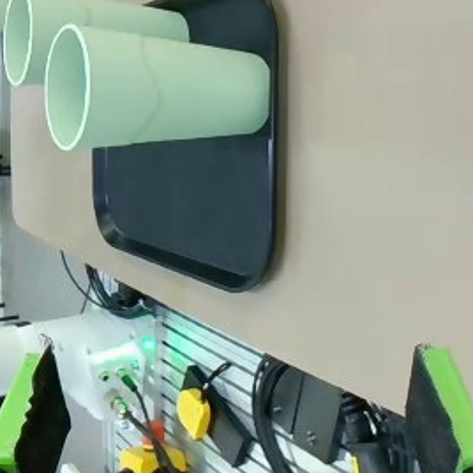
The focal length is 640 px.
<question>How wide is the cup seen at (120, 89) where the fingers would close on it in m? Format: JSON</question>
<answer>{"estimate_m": 0.072}</answer>
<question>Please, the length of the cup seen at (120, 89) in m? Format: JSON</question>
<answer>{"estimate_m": 0.169}</answer>
